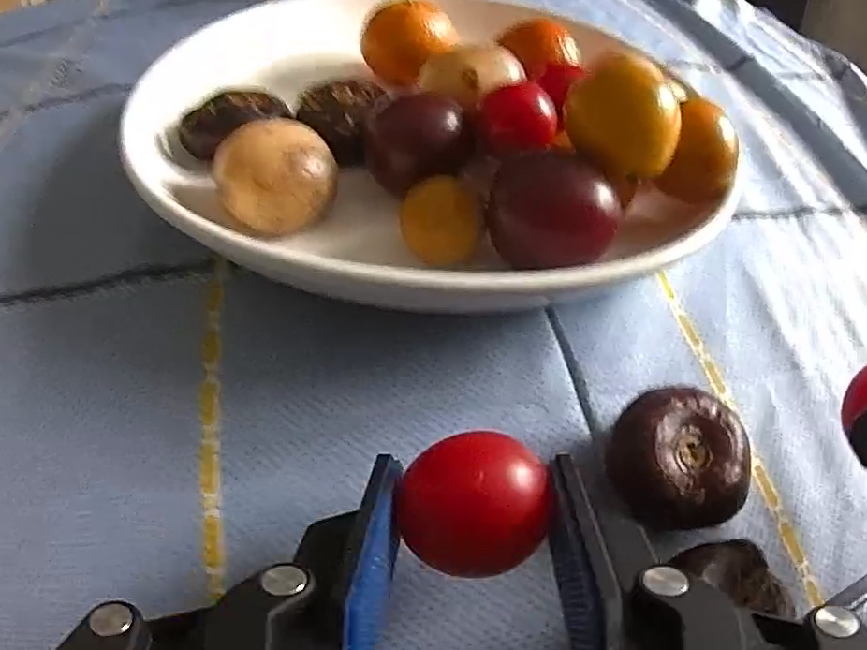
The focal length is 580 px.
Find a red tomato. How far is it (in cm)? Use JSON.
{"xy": [477, 494], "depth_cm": 10.7}
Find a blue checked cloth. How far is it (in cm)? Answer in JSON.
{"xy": [9, 367], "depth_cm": 14.9}
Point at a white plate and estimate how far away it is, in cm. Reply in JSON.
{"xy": [285, 46], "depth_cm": 26.8}
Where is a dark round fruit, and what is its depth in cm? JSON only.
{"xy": [680, 451], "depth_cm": 14.0}
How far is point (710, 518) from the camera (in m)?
0.134
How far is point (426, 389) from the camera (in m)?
0.166
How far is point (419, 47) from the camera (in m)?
0.248
